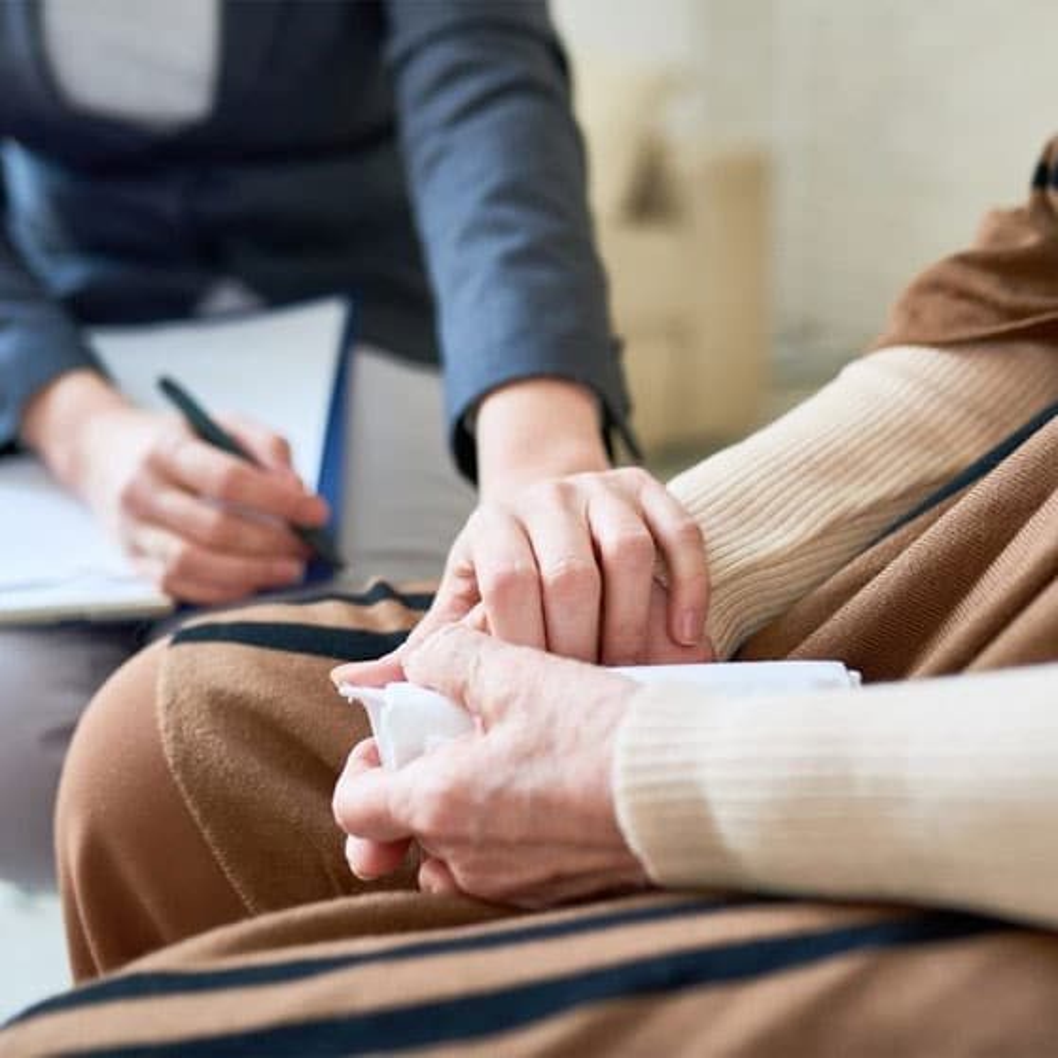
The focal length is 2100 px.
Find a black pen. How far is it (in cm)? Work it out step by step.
Pixel: (239, 451)
Opposite edges: (161, 377), (341, 566)
Span in pixels = √((341 − 161)² + (566 − 377)²) = 261 px
Real span ≈ 12.6 cm
Depth = focal length × real span ÷ span in pixels = 2100 × 12.6 ÷ 261 = 101.4 cm
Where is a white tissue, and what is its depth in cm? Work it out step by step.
Pixel: (445, 718)
Opposite edges: (373, 722), (858, 672)
Span in pixels = √((858 − 373)² + (722 − 672)²) = 488 px
Real span ≈ 16.5 cm
Depth = focal length × real span ÷ span in pixels = 2100 × 16.5 ÷ 488 = 71.0 cm
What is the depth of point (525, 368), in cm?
95.2
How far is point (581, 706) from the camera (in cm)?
67.6
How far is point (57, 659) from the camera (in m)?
0.969
